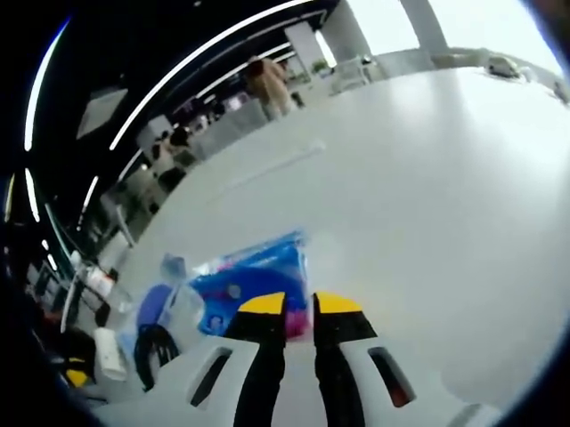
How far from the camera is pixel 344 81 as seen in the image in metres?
2.379

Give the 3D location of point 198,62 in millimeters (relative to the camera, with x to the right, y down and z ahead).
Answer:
(-2231, -3463, 3031)

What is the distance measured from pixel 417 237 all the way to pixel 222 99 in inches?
138.41

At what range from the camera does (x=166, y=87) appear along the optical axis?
302.0 cm

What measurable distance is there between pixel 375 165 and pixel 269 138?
47.9 cm

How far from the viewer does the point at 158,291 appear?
229 mm

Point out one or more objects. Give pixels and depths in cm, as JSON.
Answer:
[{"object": "blue packet", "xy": [254, 285], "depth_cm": 16.2}]

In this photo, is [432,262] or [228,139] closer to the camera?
[432,262]

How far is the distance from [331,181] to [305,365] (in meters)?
0.222

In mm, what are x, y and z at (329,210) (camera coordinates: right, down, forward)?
(43, 1, 218)

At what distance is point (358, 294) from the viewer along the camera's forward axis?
0.130m

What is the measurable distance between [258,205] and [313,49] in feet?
17.659

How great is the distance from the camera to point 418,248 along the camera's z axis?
131 mm

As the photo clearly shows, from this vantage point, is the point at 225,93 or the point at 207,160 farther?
the point at 225,93

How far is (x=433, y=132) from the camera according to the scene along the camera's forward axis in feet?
0.761

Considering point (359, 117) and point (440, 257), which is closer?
point (440, 257)

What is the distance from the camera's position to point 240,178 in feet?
1.444

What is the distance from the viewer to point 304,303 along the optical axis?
135 millimetres
